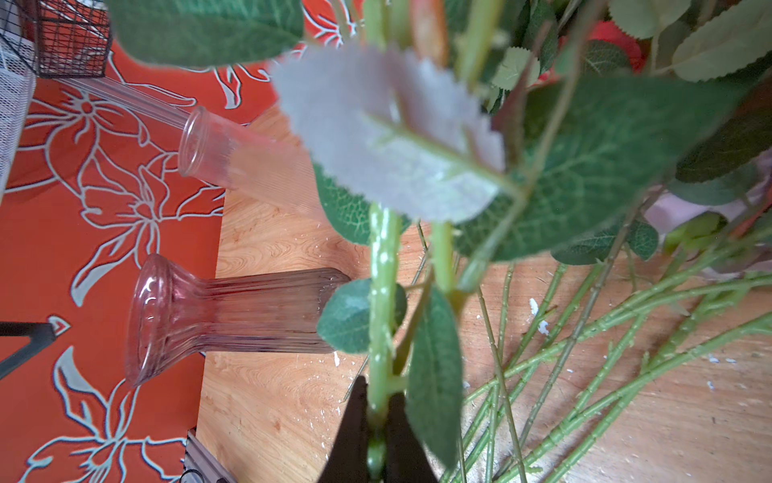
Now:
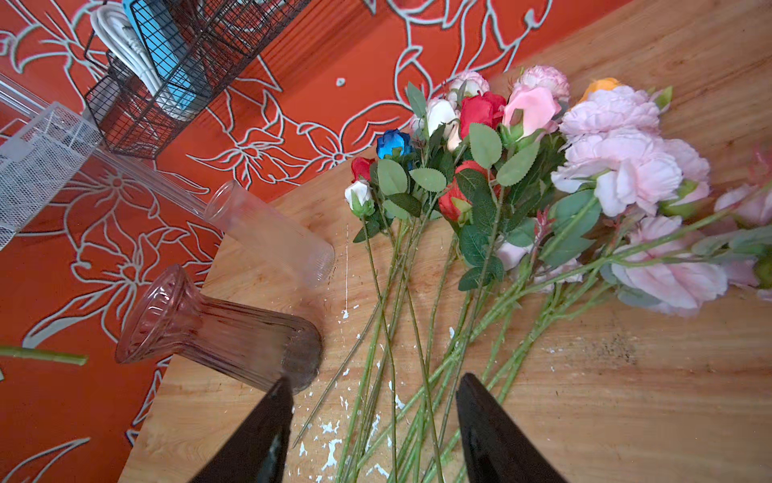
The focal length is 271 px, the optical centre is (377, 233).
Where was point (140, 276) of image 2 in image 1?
[156, 213]
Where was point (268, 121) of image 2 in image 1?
out of view
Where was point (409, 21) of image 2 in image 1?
out of view
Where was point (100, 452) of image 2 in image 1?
[180, 366]
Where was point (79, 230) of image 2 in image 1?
[71, 174]
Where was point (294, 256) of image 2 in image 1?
[310, 197]
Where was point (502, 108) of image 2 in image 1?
out of view
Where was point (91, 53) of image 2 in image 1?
out of view
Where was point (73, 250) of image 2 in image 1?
[75, 197]
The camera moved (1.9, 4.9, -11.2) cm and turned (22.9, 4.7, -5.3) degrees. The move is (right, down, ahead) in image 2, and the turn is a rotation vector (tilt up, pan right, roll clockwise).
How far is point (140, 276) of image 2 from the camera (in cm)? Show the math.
In image 1: (156, 213)
Lens distortion: small
With the camera's turn undone = (156, 213) rotated by (-22.9, -4.7, 5.3) degrees = (104, 303)
Shift in x = 104 - 140 = -36 px
Pixels from centre = 104 - 377 = -273 px
Depth = (focal length * move right - pixels from centre * move ahead) / shift = (271 * 1.9 - (-273) * (-11.2)) / (-36) = (514.9 - 3057.6) / (-36) = -2542.7 / (-36) = 70.6 cm
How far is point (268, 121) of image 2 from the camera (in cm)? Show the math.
In image 1: out of view, so can't triangulate
Depth by eye ≈ 61.8 cm
